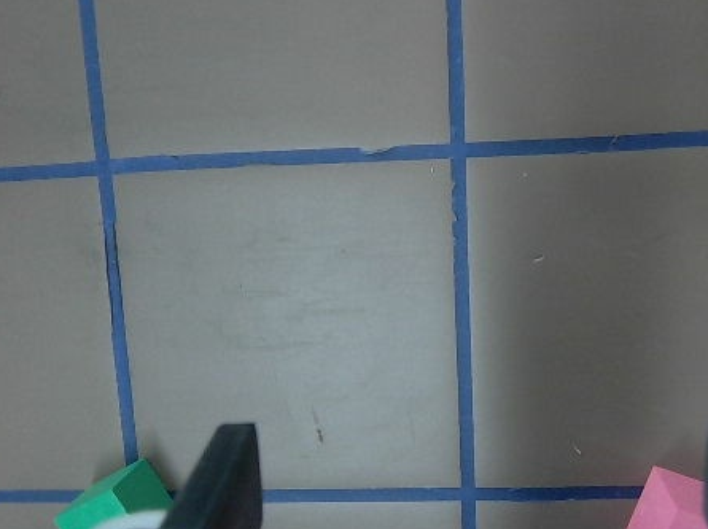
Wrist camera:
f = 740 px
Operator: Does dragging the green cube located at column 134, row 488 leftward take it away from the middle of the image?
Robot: yes
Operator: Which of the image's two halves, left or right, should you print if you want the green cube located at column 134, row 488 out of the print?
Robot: right
